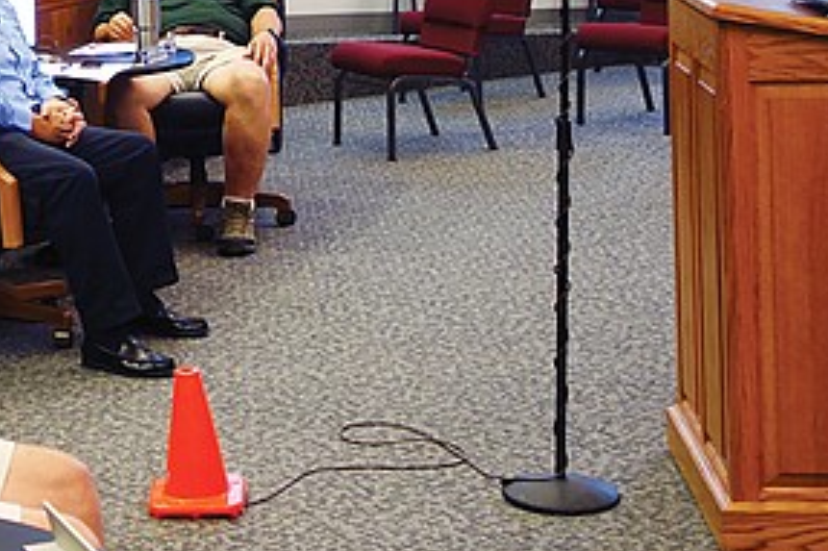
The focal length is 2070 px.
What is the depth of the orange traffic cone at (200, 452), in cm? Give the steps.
Endpoints: (197, 368), (167, 519)
Physical span ≈ 30.4 cm
Apparent span = √((197 - 167)² + (519 - 368)²) = 154 px
Depth = focal length × physical span / apparent span = 2070 × 30.4 / 154 = 408.6 cm
